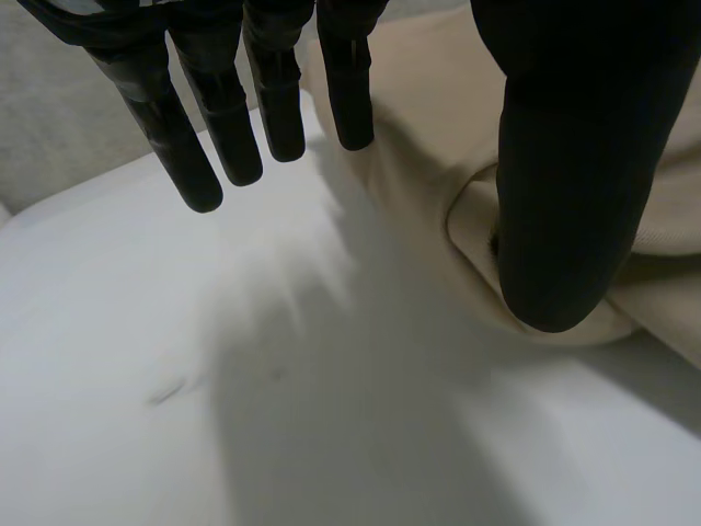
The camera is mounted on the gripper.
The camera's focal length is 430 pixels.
- Tell me how far into the scene the point at column 60, row 55 sits, measured from the camera.
A) 1.621 metres
B) 0.570 metres
C) 0.961 metres
- B
- Report the point-to-point distance between the point at column 37, row 130 and the point at column 42, row 29.
A) 0.077 metres
B) 0.132 metres
- B
- How far does the camera sit from the point at column 54, row 48?
A) 0.290 metres
B) 0.565 metres
- B
- Report the depth value at the point at column 37, row 130.
A) 0.307 metres
B) 1.170 metres
C) 0.599 metres
- C
- Give me the range from the camera to the point at column 108, row 124.
A) 0.141 metres
B) 0.380 metres
C) 0.232 metres
D) 0.624 metres
- D
